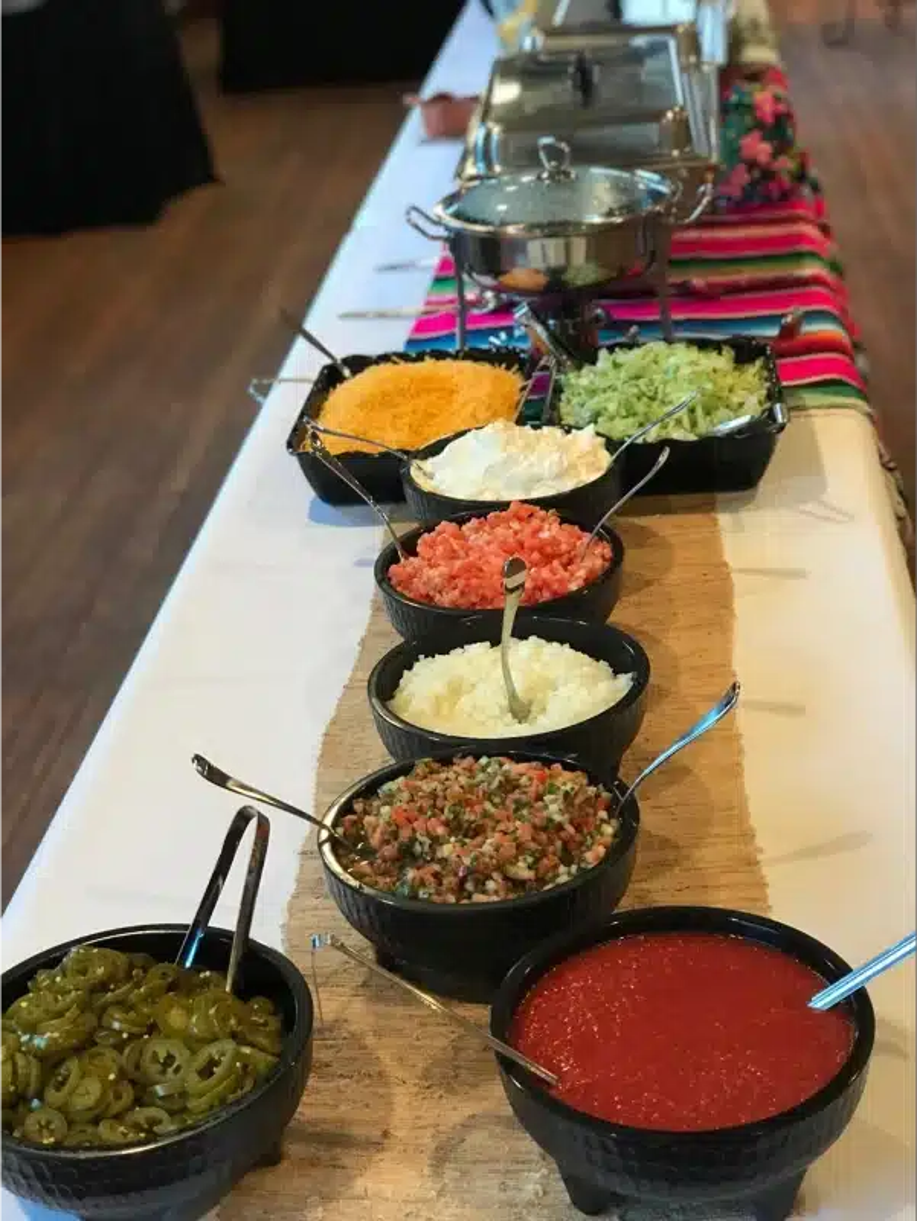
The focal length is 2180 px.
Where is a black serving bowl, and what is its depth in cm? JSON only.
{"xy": [475, 928], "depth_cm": 140.0}
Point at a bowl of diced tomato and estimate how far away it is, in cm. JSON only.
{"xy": [478, 860], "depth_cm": 141.7}
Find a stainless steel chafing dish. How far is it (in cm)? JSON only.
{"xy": [600, 106], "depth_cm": 286.3}
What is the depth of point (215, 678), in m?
1.892
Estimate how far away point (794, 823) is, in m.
1.630
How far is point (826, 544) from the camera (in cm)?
200.6
